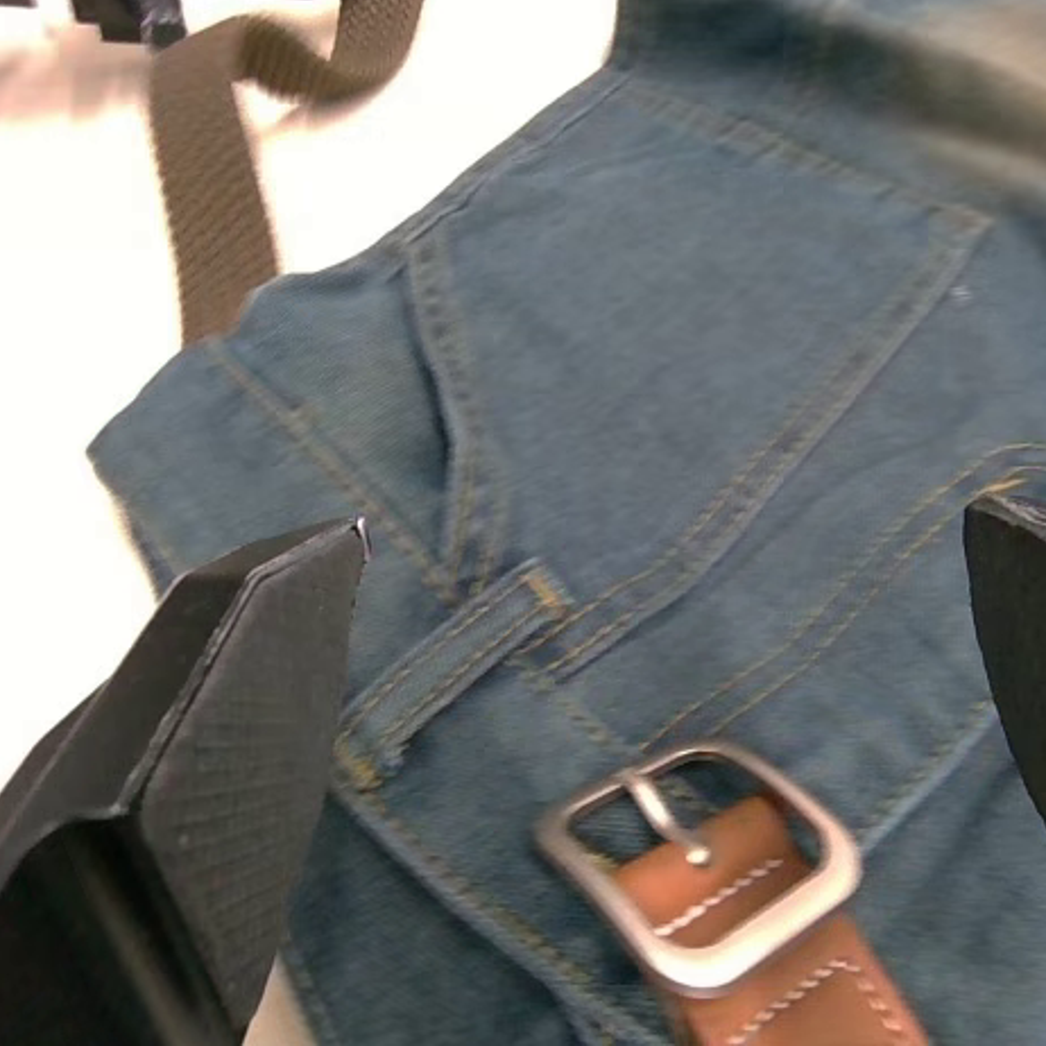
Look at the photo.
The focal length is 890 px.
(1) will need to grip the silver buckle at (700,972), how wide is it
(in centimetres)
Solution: 3.9
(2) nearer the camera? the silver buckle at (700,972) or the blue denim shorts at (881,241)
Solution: silver buckle
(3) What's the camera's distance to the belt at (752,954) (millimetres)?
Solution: 135
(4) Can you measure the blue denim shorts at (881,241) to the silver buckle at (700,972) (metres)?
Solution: 0.203
